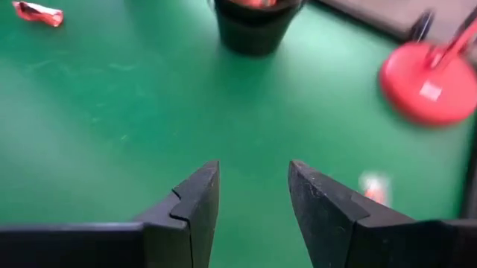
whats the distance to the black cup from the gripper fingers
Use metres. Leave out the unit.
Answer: 0.275
